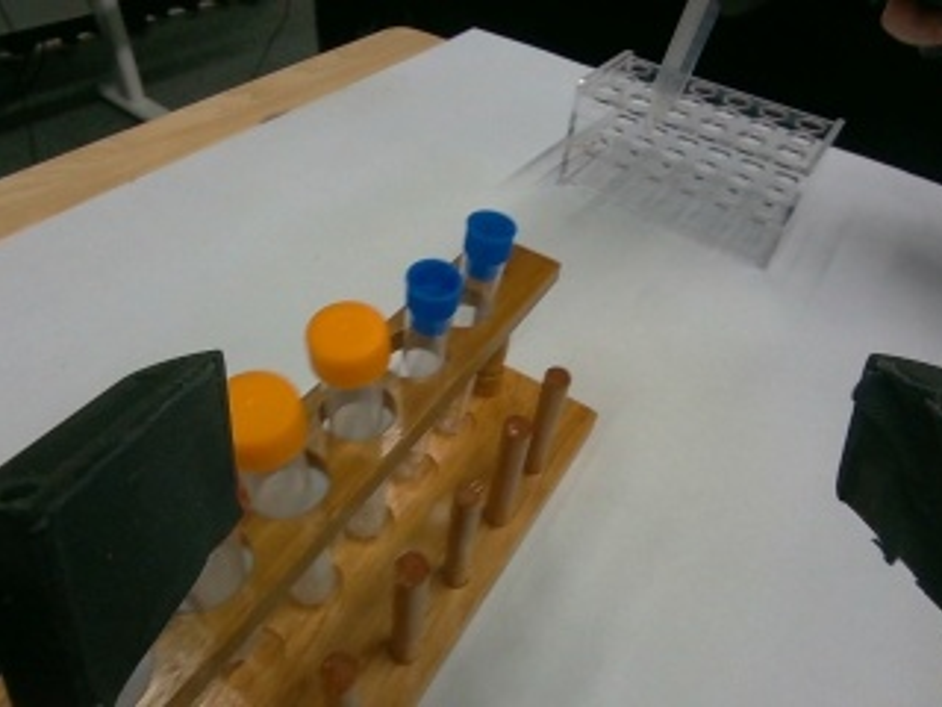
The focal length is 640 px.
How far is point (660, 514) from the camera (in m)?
0.275
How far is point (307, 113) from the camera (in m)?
0.501
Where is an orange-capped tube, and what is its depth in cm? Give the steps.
Location: (348, 331)
Edge pixels: (316, 371), (384, 371)
Size in the image = 384 - 316 = 68 px
Real size ≈ 1.7 cm
Distance = focal length * real size / size in the image = 640 * 1.7 / 68 = 16.0 cm
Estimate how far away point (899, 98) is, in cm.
91.1
